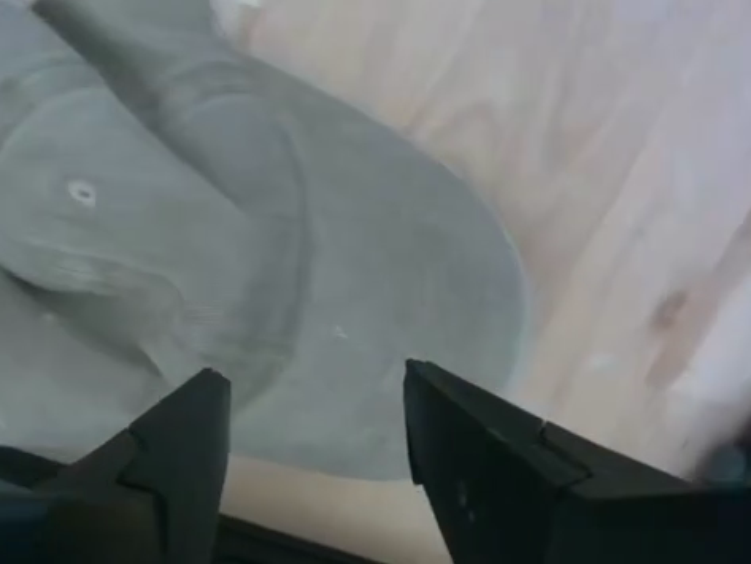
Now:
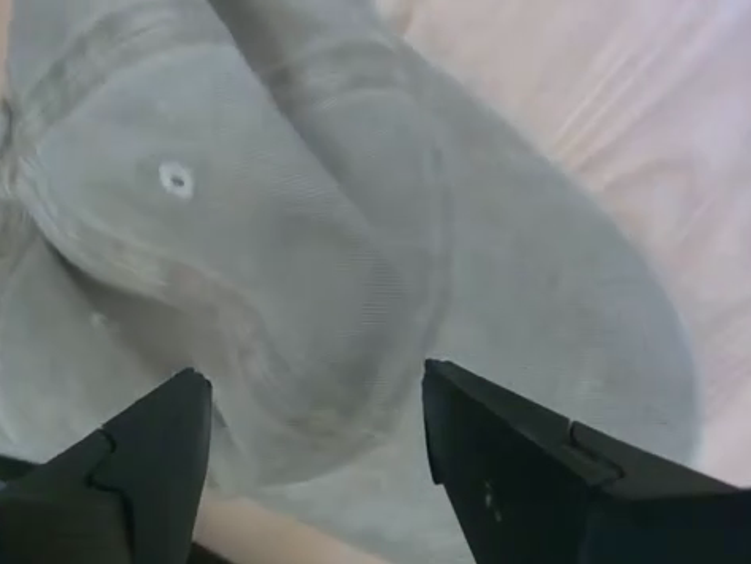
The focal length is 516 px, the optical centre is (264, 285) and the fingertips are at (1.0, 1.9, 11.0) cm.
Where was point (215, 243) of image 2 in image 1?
[124, 235]
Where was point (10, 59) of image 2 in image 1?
out of view
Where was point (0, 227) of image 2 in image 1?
out of view
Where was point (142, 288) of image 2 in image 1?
[80, 286]
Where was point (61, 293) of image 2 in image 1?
[16, 303]
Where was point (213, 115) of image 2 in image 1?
[98, 140]
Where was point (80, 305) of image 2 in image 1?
[33, 310]
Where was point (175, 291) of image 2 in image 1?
[107, 282]
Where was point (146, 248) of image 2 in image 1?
[77, 253]
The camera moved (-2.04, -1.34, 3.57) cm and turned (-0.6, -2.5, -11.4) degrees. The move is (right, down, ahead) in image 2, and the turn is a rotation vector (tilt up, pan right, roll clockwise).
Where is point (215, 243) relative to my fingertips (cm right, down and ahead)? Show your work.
Match in image 1: (124, 235)
Lens distortion: small
With the camera's turn undone = (124, 235) rotated by (0.6, 2.5, 11.4) degrees = (161, 206)
Disparity in x = 161 − 215 = -54 px
Pixels from centre = 161 − 264 = -103 px
Depth = (focal length × move right − pixels from centre × move ahead) ÷ disparity = (516 × (-2.04) − (-103) × 3.57) ÷ (-54) = (-1052.64 − (-367.71)) ÷ (-54) = -684.93 ÷ (-54) = 12.7 cm
Right of the camera = (x − centre x) × depth ÷ focal length = (215 − 264) × 12.7 ÷ 516 = -1.2 cm
Down from the camera = (y − centre y) × depth ÷ focal length = (243 − 285) × 12.7 ÷ 516 = -1.0 cm
Offset = (right, down, depth) − fingertips = (-1.2, -1.0, 12.7) − (1.0, 1.9, 11.0) = (-2.2, -2.9, 1.7) cm
Is that point where the fingertips would close? no
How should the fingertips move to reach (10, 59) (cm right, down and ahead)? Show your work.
Match in image 1: out of view, so can't triangulate
Depth ≈ 12.5 cm
Right of the camera = (x − centre x) × depth ÷ focal length = (10 − 264) × 12.5 ÷ 516 = -6.2 cm
Down from the camera = (y − centre y) × depth ÷ focal length = (59 − 285) × 12.5 ÷ 516 = -5.5 cm
Offset = (right, down, depth) − fingertips = (-6.2, -5.5, 12.5) − (1.0, 1.9, 11.0) = (-7.2, -7.4, 1.5) cm
Is that point where the fingertips would close? no
